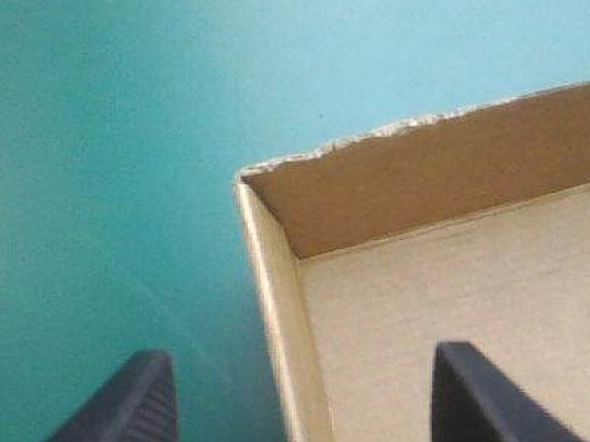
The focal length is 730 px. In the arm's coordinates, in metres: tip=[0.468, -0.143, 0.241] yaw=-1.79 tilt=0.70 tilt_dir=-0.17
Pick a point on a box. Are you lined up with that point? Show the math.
Box: pixel (574, 229)
Spot straight below the gripper: (318, 431)
Gap right in the image ≈ 0.102 m
Gap up in the image ≈ 0.074 m
Image right, in the arm's axes = (cos(yaw), sin(yaw)) = (cos(-1.79), sin(-1.79)) = (-0.217, -0.976)
Image up, in the arm's axes = (-sin(yaw), cos(yaw)) = (0.976, -0.217)
Move = gap right · image right + gap up · image up = 0.102 · (-0.217, -0.976) + 0.074 · (0.976, -0.217) = (0.050, -0.116) m
Goal = tip + move = (0.468, -0.143) + (0.050, -0.116) = (0.518, -0.259) m
Length of the move = √(0.050² + (-0.116)²) = 0.126 m
Lined up (within 0.02 m)? 0.126 ≥ 0.02, so no
